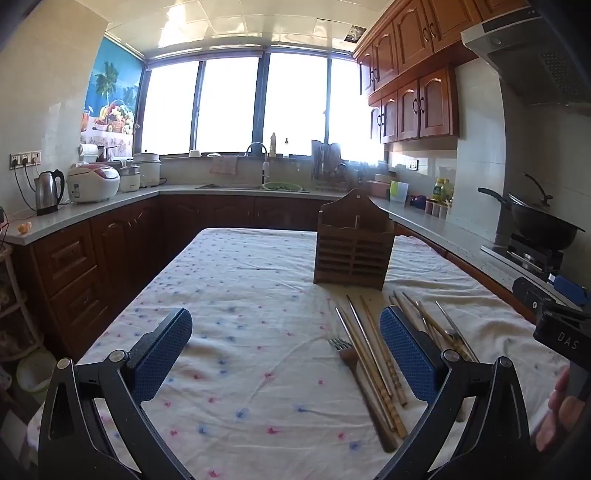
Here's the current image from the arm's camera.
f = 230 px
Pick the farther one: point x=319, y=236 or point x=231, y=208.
Seen from the camera, of point x=319, y=236 and point x=231, y=208 the further one is point x=231, y=208.
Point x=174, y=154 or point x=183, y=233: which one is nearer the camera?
Between point x=174, y=154 and point x=183, y=233, the lens is nearest to point x=183, y=233.
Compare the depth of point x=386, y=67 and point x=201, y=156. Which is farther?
Checking point x=386, y=67 against point x=201, y=156, the farther from the camera turns out to be point x=201, y=156.
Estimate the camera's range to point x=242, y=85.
From where the picture was taken, point x=242, y=85 is about 1.86 meters away.
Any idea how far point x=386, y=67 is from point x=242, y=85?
The estimated distance from point x=242, y=85 to point x=386, y=67 is 1.39 meters.
